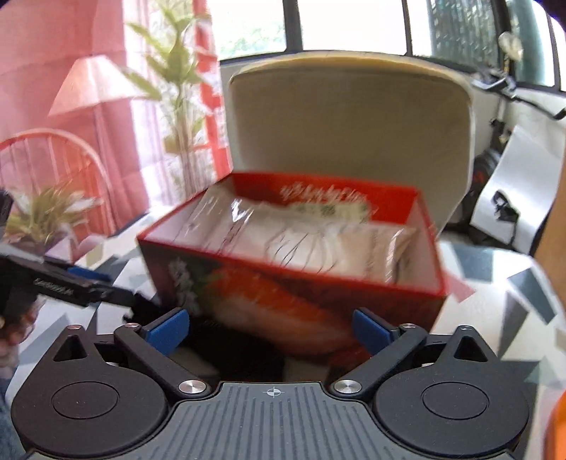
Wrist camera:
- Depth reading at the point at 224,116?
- Approximately 881 mm
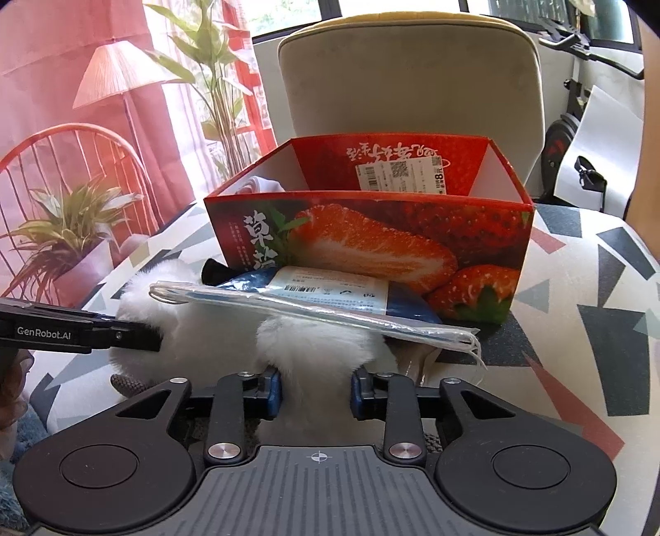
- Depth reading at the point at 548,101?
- Approximately 1066 mm
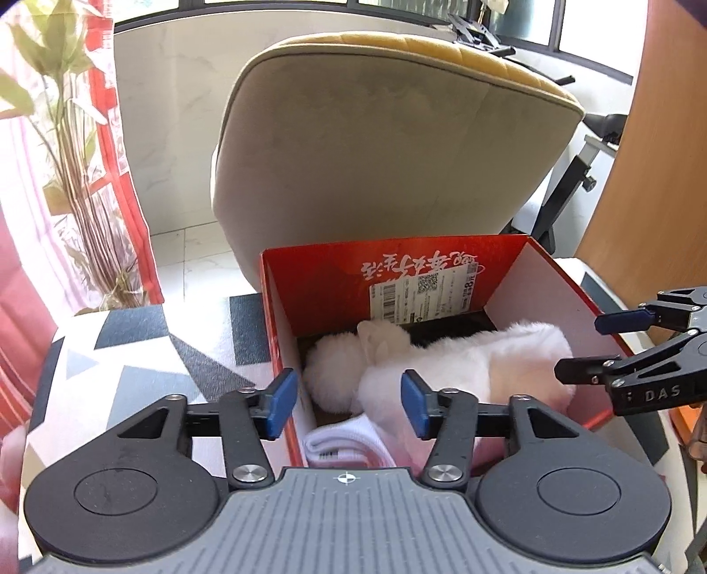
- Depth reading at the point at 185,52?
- Approximately 953 mm
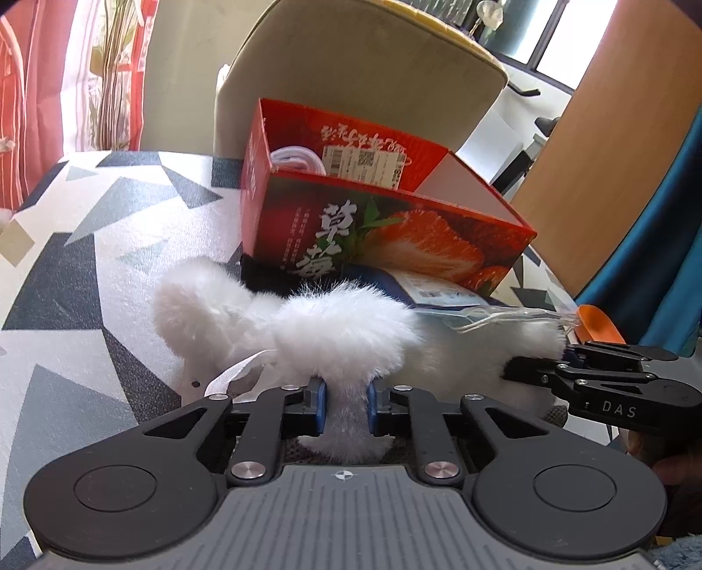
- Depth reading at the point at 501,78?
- Approximately 418 mm
